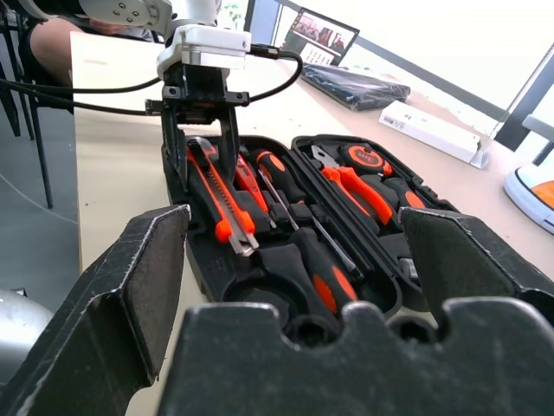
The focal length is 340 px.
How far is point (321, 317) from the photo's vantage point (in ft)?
0.741

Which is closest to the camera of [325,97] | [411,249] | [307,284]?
[411,249]

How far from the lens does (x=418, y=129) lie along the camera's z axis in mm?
582

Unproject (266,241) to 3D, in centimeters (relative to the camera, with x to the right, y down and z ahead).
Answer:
(-0.5, 3.0, 28.2)

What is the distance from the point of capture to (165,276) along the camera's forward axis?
0.078 metres

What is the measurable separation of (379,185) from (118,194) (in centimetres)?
25.9

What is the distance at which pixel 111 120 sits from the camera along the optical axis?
1.268 feet

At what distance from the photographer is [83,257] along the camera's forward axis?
23.7cm

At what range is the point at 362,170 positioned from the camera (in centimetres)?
39.6

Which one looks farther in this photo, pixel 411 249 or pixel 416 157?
pixel 416 157

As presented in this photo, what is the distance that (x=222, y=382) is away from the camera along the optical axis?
41 mm

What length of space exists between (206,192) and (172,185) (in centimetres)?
3.3

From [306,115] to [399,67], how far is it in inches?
21.85

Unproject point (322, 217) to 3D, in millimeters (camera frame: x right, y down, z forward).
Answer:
(45, 11, 309)

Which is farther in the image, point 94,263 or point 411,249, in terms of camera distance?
point 411,249

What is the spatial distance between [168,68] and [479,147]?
1.738 feet

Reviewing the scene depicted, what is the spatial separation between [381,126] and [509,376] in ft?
2.054

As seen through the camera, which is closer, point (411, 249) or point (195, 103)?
point (411, 249)

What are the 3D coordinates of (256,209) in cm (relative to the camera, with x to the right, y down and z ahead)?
(-1.4, 0.3, 29.2)

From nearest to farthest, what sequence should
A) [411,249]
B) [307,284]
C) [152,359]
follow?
[152,359] < [411,249] < [307,284]

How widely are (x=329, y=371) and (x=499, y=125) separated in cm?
95.5

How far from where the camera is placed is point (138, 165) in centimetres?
33.2

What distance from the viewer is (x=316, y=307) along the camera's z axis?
23.1 cm
